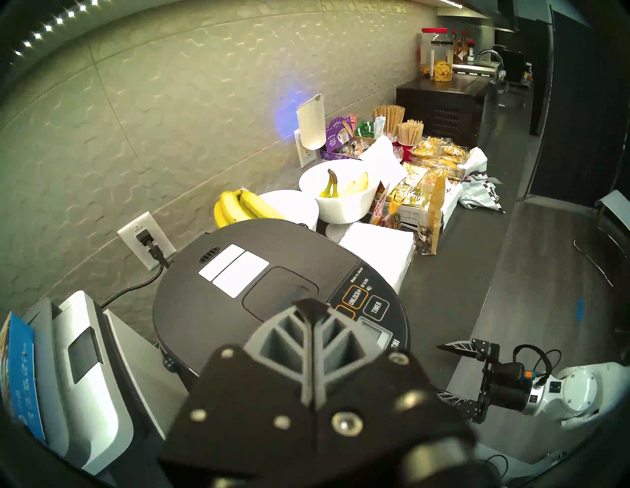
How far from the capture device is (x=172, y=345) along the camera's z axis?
0.211m

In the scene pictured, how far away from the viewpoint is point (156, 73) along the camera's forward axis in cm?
37.6

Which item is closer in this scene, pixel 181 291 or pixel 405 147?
pixel 181 291

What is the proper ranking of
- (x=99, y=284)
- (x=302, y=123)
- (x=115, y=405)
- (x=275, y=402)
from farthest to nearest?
(x=302, y=123) > (x=99, y=284) > (x=115, y=405) > (x=275, y=402)

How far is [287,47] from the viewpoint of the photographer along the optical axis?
21.75 inches

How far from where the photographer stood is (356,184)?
0.708 meters

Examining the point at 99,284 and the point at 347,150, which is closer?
the point at 99,284

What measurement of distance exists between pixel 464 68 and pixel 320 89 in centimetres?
98.3

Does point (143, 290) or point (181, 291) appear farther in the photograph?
point (143, 290)

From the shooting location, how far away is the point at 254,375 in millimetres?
68

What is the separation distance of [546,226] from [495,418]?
68.28 inches

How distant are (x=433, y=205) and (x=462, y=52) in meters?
1.258

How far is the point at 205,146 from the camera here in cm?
51.0

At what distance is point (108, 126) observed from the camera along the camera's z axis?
1.159ft

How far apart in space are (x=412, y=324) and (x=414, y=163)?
23.58 inches

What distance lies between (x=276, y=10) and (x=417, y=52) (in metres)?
0.896

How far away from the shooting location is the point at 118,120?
1.190ft

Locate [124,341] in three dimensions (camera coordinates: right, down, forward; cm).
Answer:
(-31.0, 16.2, 34.2)

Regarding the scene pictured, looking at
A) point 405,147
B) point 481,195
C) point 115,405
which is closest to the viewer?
point 115,405

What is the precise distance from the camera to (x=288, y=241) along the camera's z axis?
0.283 m

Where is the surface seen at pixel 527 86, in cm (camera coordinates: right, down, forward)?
(235.1, -171.9, 201.3)

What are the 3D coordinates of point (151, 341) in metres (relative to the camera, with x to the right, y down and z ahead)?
(-0.424, 0.260, 0.569)

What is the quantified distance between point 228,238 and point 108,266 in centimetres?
34.9
